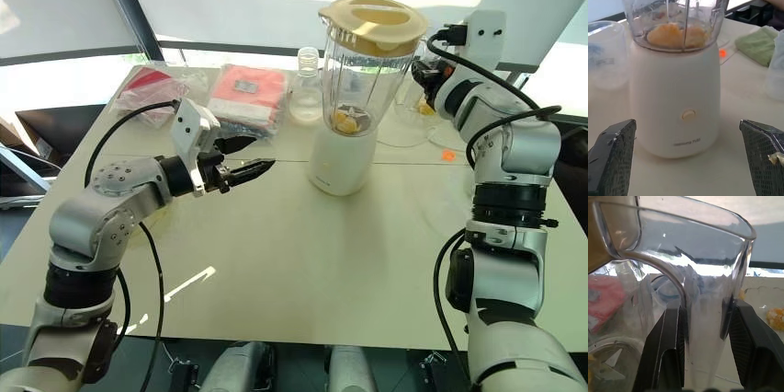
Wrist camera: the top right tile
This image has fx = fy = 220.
Question: Need to know the nearer one: the surface at (658,34) or the green cloth at (758,44). Use a full sentence.
Answer: For the surface at (658,34) versus the green cloth at (758,44), closer to the camera is the surface at (658,34).

Question: Camera distance of the surface at (776,41), in centimetres? Use a full sentence.
Answer: The surface at (776,41) sits 39.8 centimetres from the camera.

Question: Please verify whether the lens is less than 4 centimetres from the surface at (616,128).
Answer: no

Question: Quick one: depth of the surface at (739,59), in centimetres? Use a full sentence.
Answer: The camera is separated from the surface at (739,59) by 54.6 centimetres.

